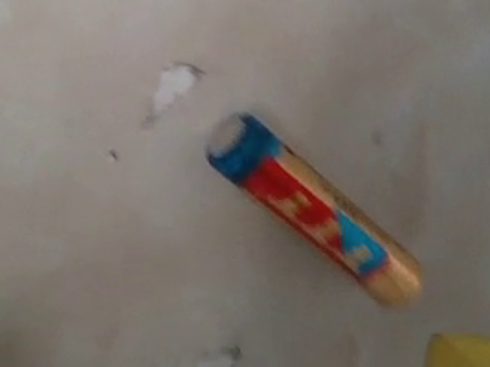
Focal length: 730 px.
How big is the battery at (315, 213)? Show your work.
Real span ≈ 4.5 cm
Edge pixels: (217, 126), (411, 298)
Span in pixels = √((411 - 217)² + (298 - 126)²) = 259 px
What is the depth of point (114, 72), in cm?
11.0
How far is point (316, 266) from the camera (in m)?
0.13
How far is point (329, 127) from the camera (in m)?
0.12
